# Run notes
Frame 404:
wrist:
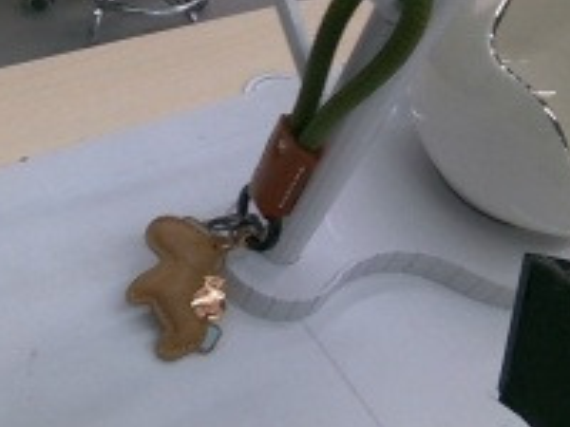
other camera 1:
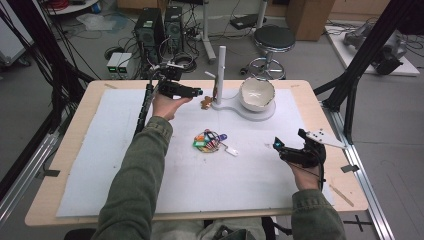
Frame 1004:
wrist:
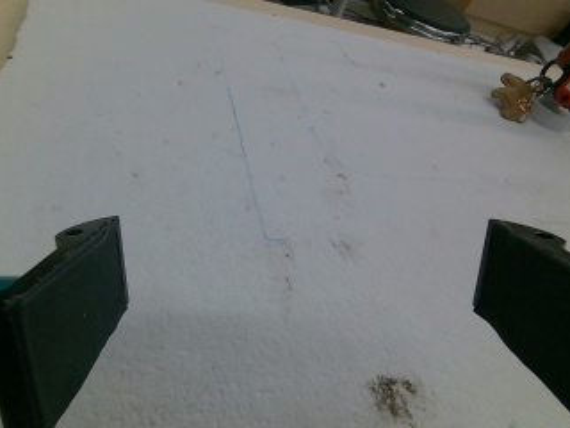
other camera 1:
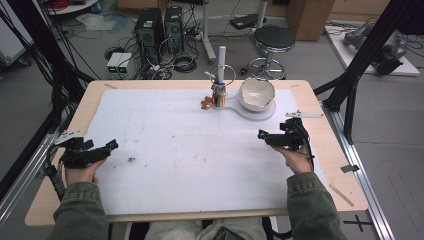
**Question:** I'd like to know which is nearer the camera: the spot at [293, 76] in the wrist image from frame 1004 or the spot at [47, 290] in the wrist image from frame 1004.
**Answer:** spot at [47, 290] in the wrist image from frame 1004

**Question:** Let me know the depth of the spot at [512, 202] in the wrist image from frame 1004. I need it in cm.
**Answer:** 28.9

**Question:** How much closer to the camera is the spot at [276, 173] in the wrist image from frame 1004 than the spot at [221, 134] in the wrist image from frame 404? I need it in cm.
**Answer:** 9.3

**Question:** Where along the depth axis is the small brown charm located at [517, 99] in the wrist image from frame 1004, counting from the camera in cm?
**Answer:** 38.5

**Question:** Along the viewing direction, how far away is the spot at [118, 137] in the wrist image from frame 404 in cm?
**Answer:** 29.8

